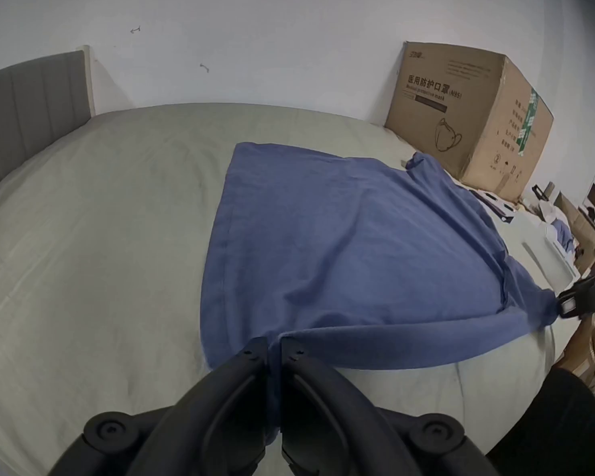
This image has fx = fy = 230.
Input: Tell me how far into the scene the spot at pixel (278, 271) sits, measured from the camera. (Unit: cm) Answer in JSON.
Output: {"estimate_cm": 22.3}
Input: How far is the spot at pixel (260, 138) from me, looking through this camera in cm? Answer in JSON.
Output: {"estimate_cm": 51.6}
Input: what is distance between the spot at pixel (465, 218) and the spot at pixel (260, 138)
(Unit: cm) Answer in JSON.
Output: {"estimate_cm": 49.9}
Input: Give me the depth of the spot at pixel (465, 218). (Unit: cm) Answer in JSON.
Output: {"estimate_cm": 40.2}
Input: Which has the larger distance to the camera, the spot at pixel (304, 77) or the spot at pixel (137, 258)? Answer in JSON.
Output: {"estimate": "spot at pixel (304, 77)"}
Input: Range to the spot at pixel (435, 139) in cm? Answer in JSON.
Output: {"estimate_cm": 75.4}
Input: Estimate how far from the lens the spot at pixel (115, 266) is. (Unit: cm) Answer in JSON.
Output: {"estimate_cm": 18.6}
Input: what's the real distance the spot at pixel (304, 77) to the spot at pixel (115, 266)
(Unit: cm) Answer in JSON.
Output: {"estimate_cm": 106.7}
